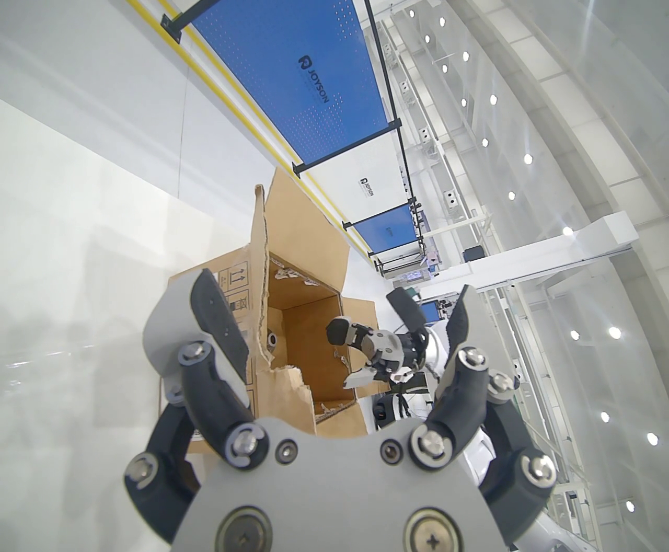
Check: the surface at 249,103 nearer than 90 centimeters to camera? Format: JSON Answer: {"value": false}
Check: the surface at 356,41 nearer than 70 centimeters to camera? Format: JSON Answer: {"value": false}
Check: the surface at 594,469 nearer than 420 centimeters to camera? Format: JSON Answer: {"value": false}
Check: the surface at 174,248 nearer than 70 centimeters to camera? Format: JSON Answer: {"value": true}
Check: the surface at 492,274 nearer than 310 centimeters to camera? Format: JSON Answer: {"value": false}
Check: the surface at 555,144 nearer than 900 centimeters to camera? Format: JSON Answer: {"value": true}
